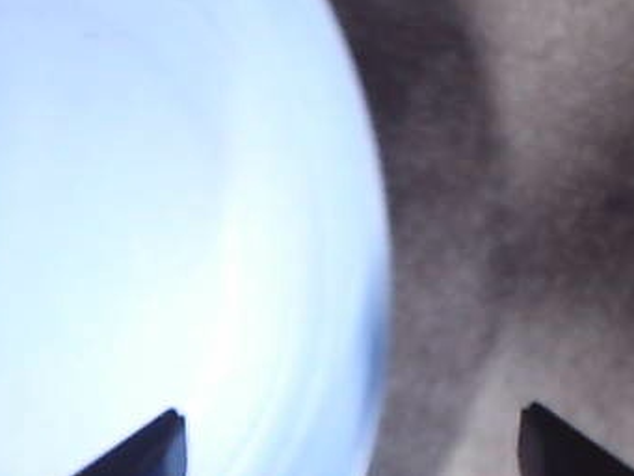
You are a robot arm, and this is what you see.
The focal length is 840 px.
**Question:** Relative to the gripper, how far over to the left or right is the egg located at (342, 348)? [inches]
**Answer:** egg not visible

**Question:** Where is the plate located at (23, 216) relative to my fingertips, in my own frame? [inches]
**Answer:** 3.0 in to the left / 0.2 in up / 3.1 in forward

